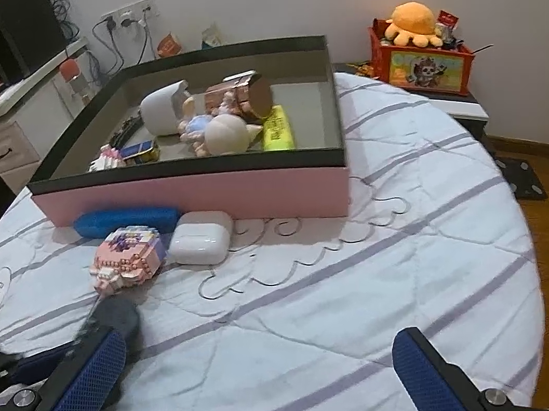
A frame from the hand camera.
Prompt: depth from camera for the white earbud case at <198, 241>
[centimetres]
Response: 21.6 cm

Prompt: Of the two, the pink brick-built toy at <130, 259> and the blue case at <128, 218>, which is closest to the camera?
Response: The pink brick-built toy

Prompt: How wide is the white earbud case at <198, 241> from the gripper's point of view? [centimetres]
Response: 4.2 cm

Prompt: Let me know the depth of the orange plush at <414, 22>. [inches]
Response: 28.2 in

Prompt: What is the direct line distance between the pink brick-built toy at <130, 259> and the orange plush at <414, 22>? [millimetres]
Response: 1016 mm

